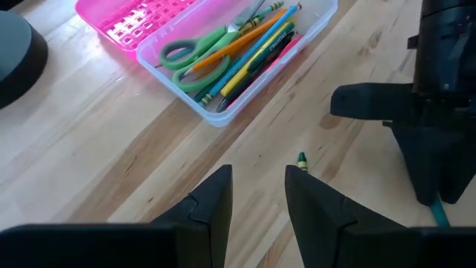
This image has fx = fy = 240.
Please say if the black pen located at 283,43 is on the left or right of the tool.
right
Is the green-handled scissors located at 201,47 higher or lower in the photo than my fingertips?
higher
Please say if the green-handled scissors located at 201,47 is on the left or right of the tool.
left
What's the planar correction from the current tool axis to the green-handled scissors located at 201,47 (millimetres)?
left by 56 and up by 57
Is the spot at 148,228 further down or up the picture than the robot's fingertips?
down
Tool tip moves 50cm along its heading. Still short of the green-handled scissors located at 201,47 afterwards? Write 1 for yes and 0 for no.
0
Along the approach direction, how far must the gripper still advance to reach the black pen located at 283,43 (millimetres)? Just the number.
222
